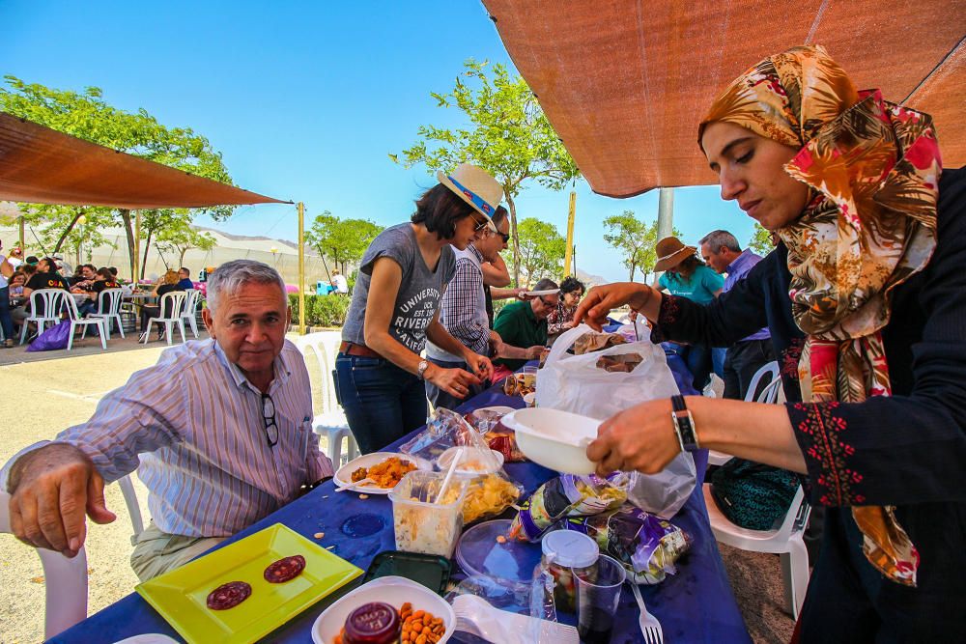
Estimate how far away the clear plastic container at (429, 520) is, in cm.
117.9
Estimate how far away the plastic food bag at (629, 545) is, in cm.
114.4
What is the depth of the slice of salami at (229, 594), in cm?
101.2
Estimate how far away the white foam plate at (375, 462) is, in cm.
168.9
